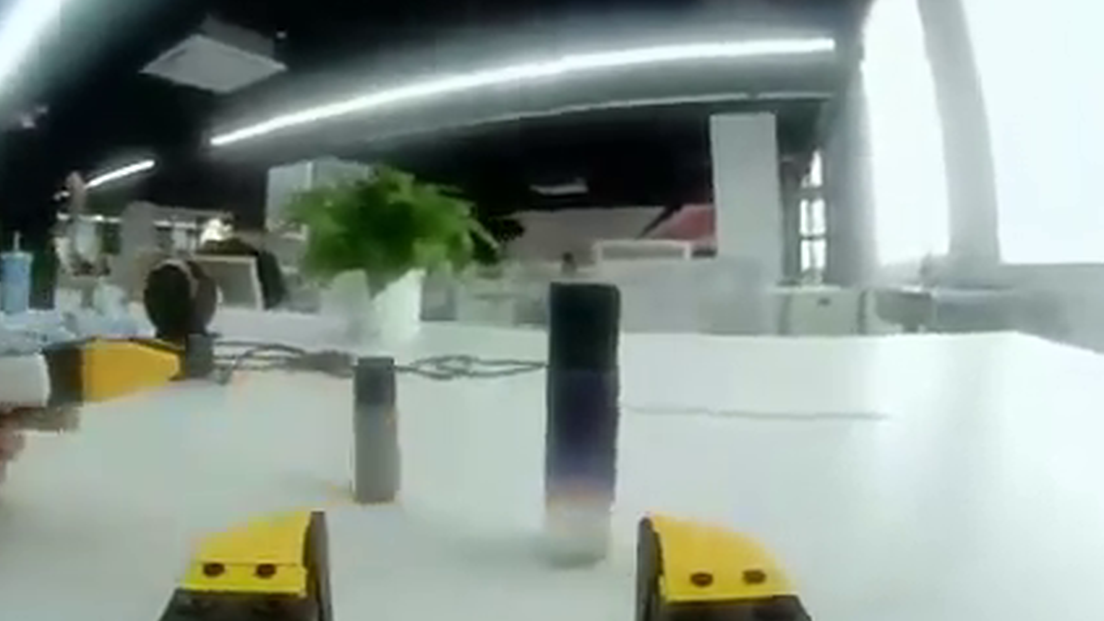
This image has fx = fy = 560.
(1) To grab the black cap @ [585, 311] from the side while staying clear of the potted plant, approach from its right or left side, camera's view?
Solution: right
(2) Which would a vertical shutter slit moving right-to-left across the frame expose last, the potted plant or the black cap @ [585, 311]?
Solution: the potted plant
